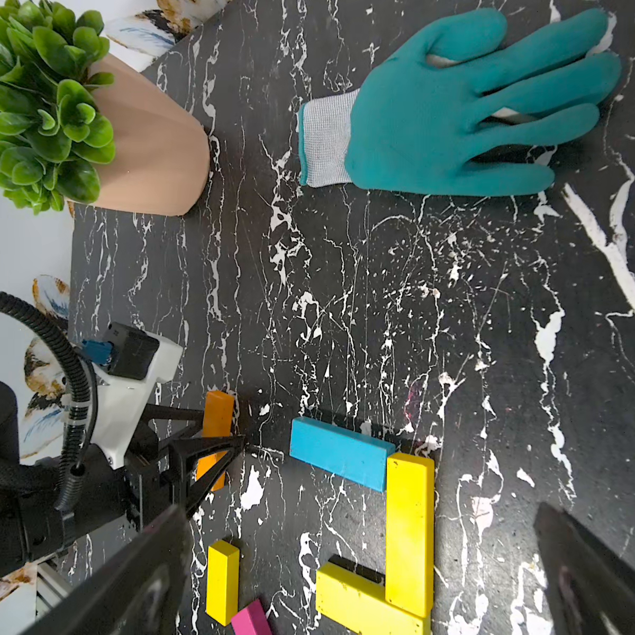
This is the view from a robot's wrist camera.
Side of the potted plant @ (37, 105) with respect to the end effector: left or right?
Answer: Left
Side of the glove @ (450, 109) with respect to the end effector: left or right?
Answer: Right
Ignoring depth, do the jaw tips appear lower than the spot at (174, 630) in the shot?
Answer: No
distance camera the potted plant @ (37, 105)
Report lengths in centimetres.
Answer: About 25.9 cm
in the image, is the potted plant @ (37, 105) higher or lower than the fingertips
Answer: Higher
